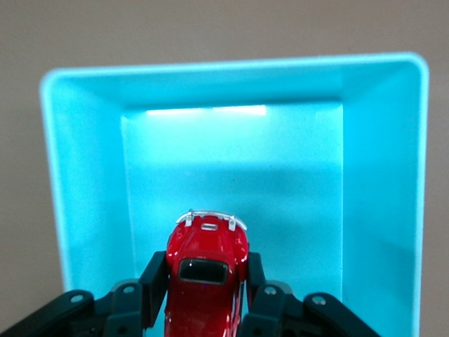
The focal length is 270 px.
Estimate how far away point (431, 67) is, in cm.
26.2
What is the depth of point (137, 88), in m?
0.19
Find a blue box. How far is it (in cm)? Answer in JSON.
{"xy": [371, 203], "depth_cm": 22.6}
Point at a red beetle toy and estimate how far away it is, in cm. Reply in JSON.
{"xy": [205, 273], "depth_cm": 13.1}
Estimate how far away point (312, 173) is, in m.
0.27
